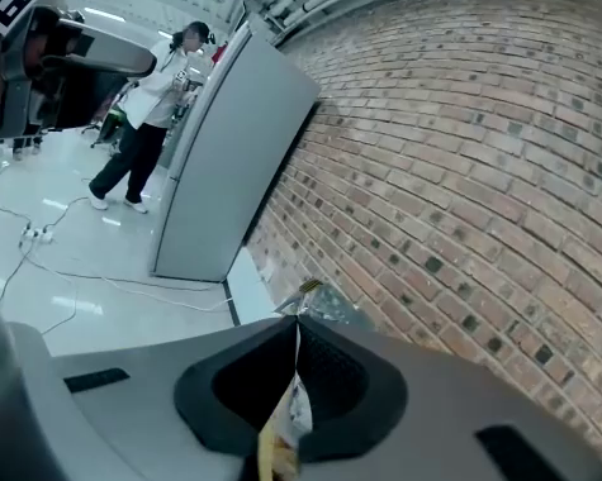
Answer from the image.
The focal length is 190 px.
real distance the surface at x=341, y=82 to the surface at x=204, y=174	37.1 inches
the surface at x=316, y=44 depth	48.4 inches
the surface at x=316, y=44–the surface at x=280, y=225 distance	67.6 inches
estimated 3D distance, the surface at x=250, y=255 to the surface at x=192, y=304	19.2 inches
